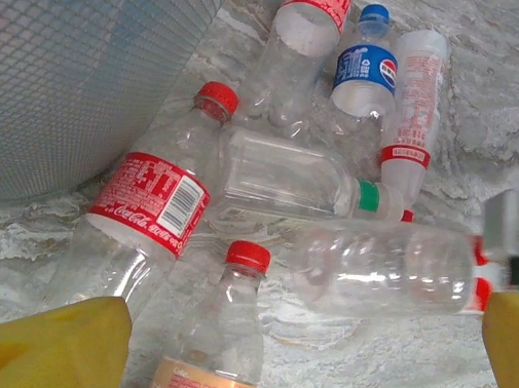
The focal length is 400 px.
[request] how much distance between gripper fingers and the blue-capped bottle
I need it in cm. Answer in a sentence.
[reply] It measures 29.2 cm.
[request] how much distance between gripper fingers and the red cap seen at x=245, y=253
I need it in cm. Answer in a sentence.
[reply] It measures 18.4 cm.
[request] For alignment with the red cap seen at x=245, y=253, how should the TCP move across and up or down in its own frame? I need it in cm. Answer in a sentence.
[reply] Shift 3.9 cm to the left and 9.8 cm down.
